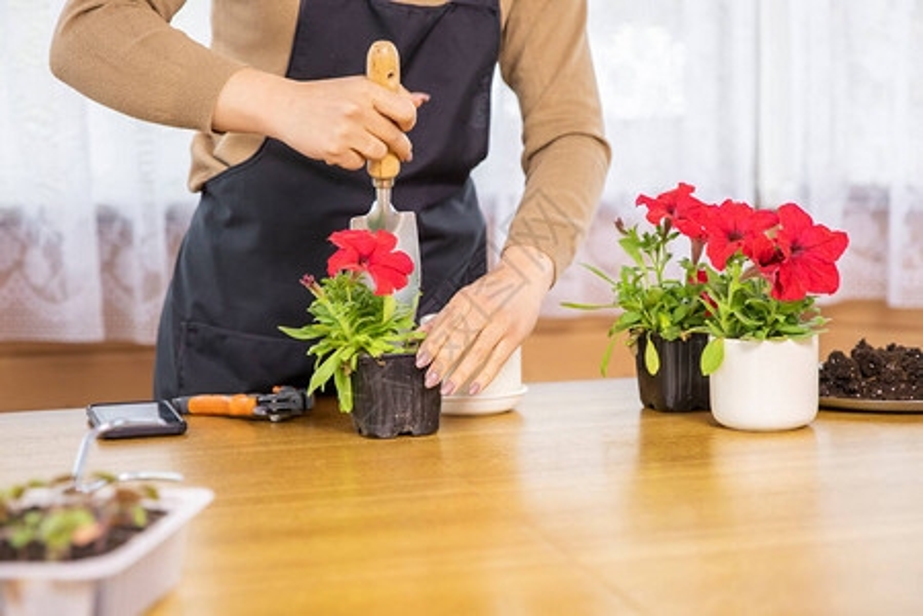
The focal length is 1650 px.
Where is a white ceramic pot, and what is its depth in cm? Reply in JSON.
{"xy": [766, 385], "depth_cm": 170.6}
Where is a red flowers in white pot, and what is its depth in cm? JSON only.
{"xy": [761, 309], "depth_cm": 172.8}
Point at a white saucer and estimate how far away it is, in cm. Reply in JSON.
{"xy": [483, 403], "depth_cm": 182.5}
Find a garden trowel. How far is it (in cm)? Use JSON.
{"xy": [386, 179], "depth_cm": 176.9}
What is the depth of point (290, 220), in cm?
203.9
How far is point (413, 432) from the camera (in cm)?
170.1
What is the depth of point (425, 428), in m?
1.706
